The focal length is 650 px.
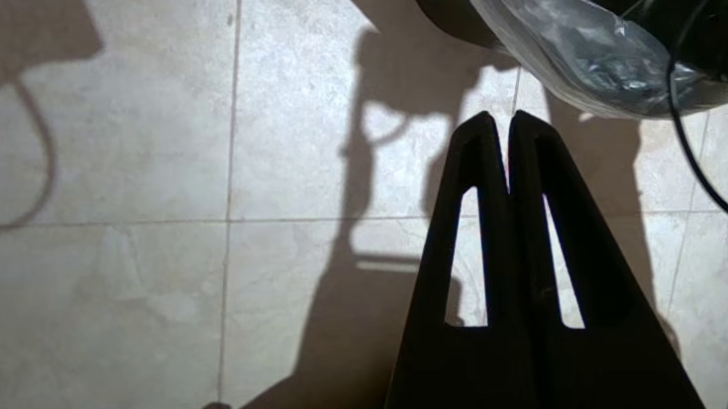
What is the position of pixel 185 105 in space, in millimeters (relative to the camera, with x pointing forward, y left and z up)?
(611, 166, 93)

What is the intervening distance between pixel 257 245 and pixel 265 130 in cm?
11.9

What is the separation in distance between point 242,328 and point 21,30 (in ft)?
1.13

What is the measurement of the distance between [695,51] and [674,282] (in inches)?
24.89

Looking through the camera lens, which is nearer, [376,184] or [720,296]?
[376,184]

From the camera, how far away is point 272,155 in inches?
25.56

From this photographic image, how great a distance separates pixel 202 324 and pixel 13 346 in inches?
6.37

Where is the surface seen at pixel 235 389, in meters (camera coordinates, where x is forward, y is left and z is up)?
(0.711, 0.137, -0.195)

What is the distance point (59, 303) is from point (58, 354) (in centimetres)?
5.1

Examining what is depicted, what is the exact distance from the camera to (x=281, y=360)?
2.356 feet

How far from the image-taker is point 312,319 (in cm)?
71.4

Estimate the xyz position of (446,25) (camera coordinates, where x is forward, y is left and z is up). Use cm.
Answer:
(63.9, -8.1, 18.3)

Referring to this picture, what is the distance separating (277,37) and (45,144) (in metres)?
0.22

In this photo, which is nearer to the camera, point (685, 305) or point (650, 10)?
point (650, 10)

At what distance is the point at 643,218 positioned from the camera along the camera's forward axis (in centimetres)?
82.4

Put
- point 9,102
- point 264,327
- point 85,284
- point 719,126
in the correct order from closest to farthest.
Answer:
point 9,102, point 85,284, point 264,327, point 719,126

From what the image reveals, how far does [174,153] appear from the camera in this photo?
0.62 metres

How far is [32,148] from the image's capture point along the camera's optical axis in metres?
0.58

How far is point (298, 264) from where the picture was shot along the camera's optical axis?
0.69 metres

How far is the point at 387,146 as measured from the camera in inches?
26.90

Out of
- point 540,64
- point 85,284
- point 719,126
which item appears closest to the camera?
point 540,64

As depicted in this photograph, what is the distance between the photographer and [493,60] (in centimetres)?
69.4

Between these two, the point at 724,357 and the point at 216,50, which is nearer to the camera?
the point at 216,50
